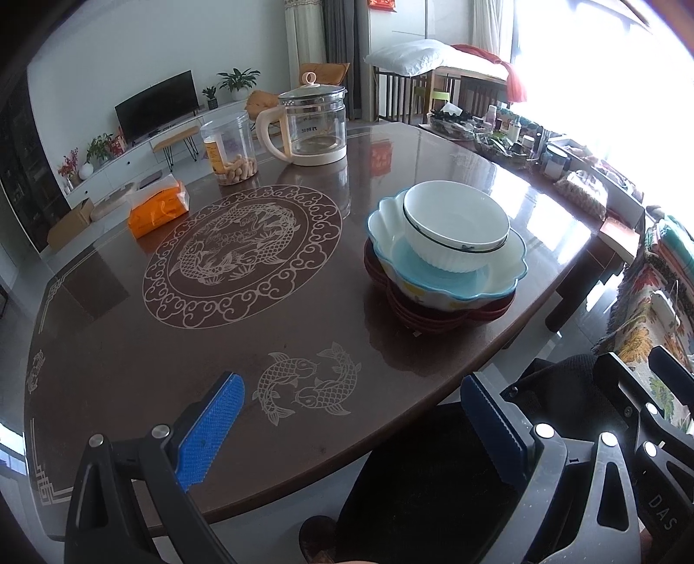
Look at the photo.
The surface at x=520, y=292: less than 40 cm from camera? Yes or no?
Yes
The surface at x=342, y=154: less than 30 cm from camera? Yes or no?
No
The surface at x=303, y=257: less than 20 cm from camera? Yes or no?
No
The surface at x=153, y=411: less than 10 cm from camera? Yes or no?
No
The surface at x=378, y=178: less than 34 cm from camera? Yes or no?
No
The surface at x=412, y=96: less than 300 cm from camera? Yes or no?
Yes
